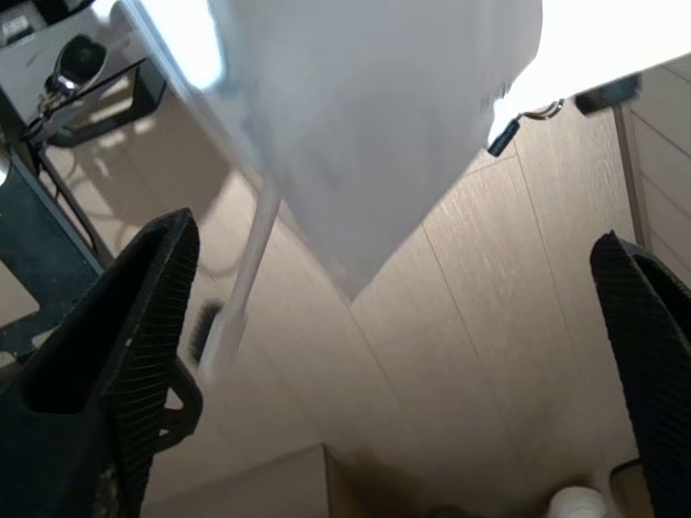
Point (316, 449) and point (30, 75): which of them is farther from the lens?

point (316, 449)

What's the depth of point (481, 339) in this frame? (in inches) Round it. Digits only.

55

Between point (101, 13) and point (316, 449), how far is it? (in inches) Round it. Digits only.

46

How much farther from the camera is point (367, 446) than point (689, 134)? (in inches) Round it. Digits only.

28

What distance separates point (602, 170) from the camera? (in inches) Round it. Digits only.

46

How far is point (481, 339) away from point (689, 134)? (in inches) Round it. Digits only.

26

